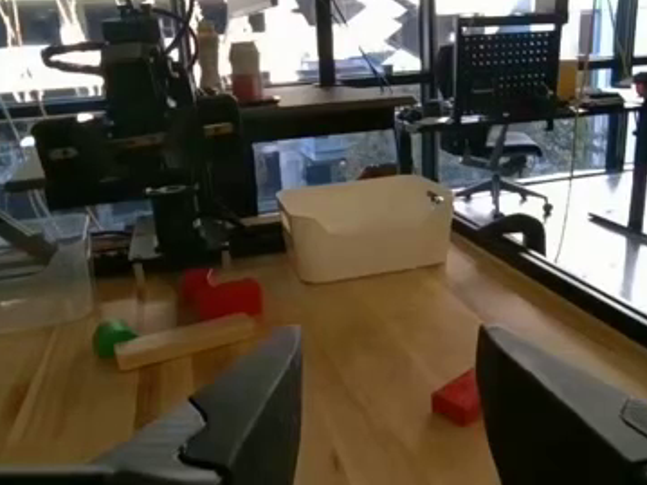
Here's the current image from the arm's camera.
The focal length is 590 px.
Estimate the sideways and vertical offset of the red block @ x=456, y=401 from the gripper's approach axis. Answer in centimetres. 6.9 cm right, 18.7 cm down
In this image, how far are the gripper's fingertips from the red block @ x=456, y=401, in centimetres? 32.0 cm
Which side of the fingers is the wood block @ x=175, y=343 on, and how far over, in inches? 6.2 in left
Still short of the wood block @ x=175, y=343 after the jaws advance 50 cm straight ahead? No
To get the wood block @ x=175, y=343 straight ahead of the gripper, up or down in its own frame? Down
